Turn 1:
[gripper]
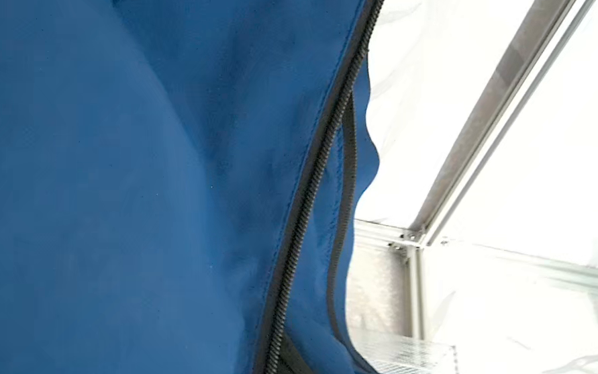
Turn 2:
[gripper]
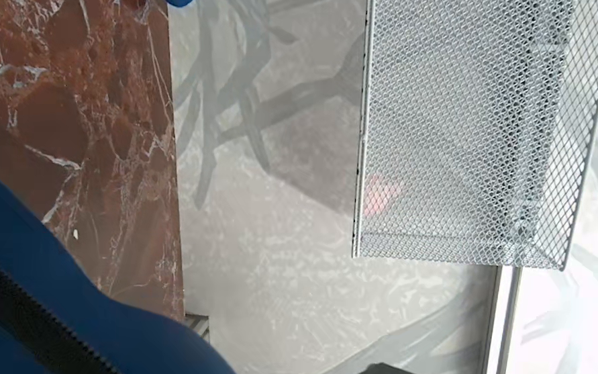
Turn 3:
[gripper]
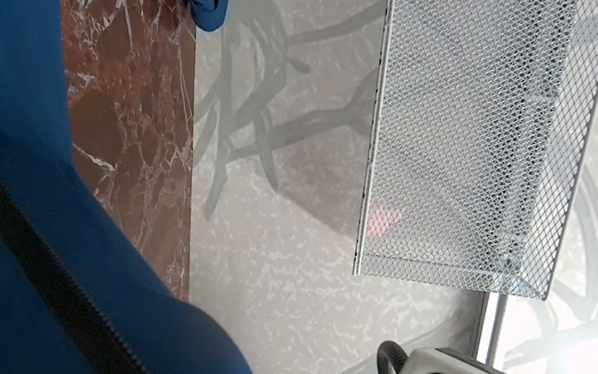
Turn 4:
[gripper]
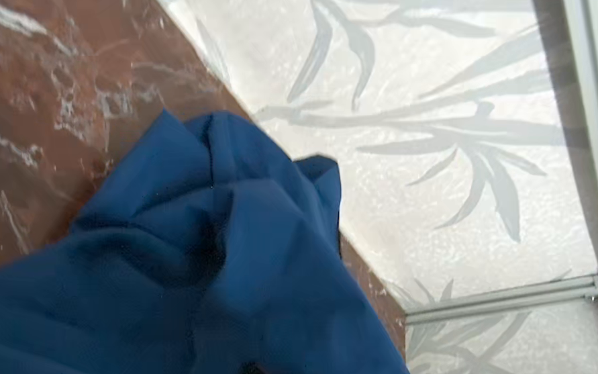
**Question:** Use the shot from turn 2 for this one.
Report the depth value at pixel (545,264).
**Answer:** Approximately 42.9 centimeters

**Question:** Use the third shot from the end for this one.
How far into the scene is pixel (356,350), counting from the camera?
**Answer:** Approximately 58.8 centimeters

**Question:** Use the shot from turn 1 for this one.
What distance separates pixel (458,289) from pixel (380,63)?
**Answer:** Approximately 43.5 centimeters

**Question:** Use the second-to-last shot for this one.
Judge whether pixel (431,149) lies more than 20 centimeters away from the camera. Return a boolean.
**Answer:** True

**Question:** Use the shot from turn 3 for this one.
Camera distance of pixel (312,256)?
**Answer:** Approximately 60.4 centimeters

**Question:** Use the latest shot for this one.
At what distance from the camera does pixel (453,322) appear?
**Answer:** Approximately 102.9 centimeters

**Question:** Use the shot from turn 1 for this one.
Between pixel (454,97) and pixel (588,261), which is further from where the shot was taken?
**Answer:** Pixel (588,261)

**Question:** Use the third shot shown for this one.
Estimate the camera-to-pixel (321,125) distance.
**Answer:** Approximately 59.3 centimeters

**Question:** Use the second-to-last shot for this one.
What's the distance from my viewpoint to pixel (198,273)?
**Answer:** Approximately 62.0 centimeters

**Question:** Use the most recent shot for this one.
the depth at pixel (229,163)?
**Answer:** Approximately 46.3 centimeters

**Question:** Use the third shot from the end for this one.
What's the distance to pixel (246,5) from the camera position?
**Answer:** Approximately 54.9 centimeters

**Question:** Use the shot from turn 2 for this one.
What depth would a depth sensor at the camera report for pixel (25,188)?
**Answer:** Approximately 26.3 centimeters

